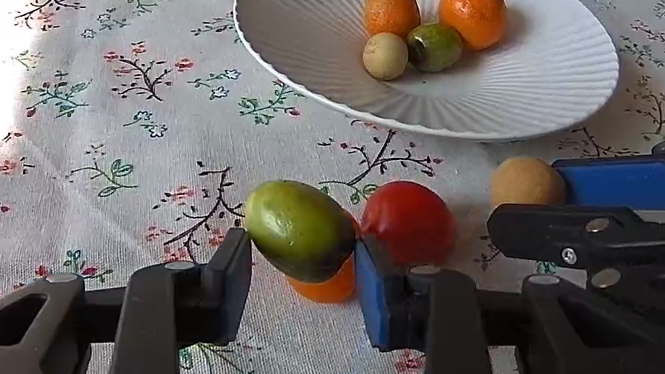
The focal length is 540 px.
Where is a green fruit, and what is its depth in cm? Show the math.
Position in the image: (295, 224)
Edge pixels: (249, 196), (344, 261)
Apparent size = √((344 - 249)² + (261 - 196)²) = 115 px
Actual size ≈ 3.3 cm
Distance from the camera = focal length × actual size / apparent size = 540 × 3.3 / 115 = 15.5 cm
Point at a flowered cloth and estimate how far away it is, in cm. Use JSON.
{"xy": [53, 109], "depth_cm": 26.6}
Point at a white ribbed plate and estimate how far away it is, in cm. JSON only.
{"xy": [550, 76], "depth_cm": 27.1}
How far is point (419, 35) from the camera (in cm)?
29.0
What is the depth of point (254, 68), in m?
0.31
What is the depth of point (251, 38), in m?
0.26
